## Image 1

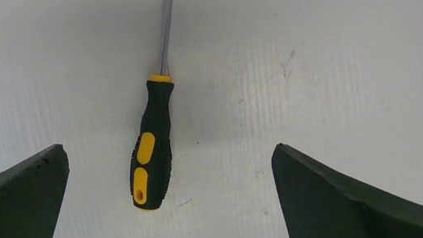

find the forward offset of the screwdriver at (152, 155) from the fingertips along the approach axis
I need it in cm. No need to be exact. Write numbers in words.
five centimetres
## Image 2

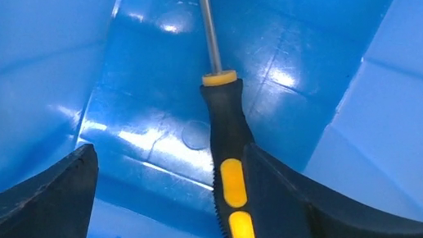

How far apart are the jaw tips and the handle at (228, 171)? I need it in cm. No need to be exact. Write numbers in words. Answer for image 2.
four centimetres
